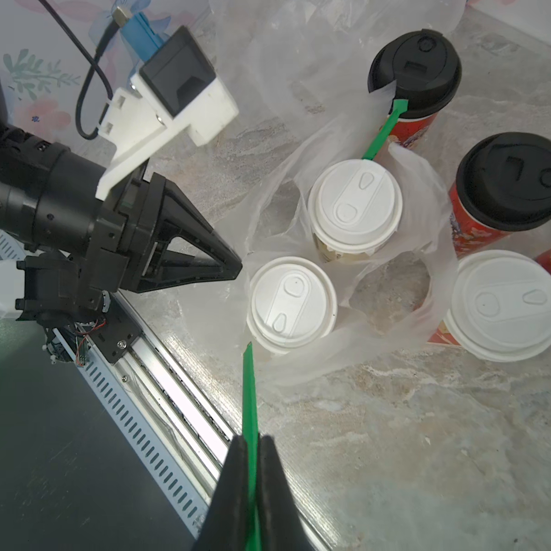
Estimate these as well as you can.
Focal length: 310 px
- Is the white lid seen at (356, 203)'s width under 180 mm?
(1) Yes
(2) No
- 1
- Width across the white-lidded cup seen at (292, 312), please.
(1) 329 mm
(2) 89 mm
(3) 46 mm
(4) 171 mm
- 2
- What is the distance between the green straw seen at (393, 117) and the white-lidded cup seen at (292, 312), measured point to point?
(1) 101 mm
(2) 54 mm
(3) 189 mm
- 3
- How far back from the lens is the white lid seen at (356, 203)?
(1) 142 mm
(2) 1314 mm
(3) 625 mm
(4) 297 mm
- 4
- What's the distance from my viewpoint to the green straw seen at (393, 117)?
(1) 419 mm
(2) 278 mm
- 2
